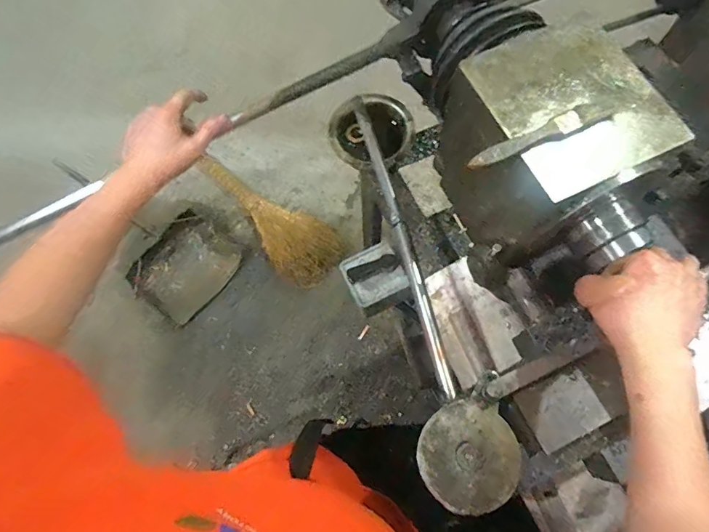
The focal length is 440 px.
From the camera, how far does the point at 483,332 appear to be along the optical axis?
0.614 m

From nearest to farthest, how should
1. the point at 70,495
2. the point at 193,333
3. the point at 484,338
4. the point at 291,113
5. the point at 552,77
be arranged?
the point at 70,495 → the point at 552,77 → the point at 484,338 → the point at 193,333 → the point at 291,113

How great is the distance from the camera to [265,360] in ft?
4.527

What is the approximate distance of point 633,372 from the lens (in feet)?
1.097

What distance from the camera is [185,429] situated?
52.45 inches

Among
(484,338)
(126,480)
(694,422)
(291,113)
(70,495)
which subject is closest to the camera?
(70,495)

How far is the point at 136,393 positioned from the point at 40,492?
1254mm

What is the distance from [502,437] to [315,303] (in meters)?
1.008

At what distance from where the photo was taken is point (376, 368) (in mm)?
1345

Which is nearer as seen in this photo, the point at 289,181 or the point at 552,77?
the point at 552,77

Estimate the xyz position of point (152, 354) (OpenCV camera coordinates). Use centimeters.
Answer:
(-61.1, 26.8, 137.4)

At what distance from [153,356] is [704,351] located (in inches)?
53.44

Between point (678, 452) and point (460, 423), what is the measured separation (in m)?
0.193

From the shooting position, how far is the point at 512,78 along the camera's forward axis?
426mm

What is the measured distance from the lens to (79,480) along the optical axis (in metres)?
0.249

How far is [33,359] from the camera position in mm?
335

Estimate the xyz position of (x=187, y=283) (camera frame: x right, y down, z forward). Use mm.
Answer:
(-538, 55, 1453)

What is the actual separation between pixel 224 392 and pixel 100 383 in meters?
0.359

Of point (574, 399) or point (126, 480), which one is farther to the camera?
point (574, 399)

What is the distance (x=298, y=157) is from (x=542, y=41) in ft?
4.062

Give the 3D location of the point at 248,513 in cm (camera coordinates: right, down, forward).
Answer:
(-7.0, 16.4, 29.8)

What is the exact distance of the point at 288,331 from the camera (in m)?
1.403

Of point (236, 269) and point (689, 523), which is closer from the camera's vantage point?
point (689, 523)
